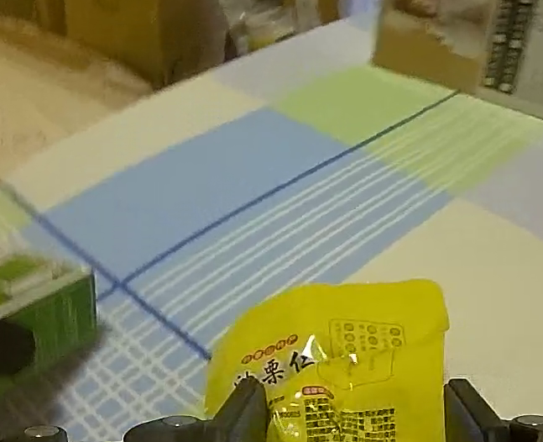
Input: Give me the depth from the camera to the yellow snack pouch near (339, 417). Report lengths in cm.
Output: 14.0 cm
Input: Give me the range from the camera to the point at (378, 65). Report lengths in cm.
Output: 46.9 cm
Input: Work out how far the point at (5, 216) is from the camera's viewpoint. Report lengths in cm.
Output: 31.1 cm
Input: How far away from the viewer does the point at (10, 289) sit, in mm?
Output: 213 mm
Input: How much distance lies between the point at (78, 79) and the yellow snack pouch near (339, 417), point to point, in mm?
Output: 1060 mm
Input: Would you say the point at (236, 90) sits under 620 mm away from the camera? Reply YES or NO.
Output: YES
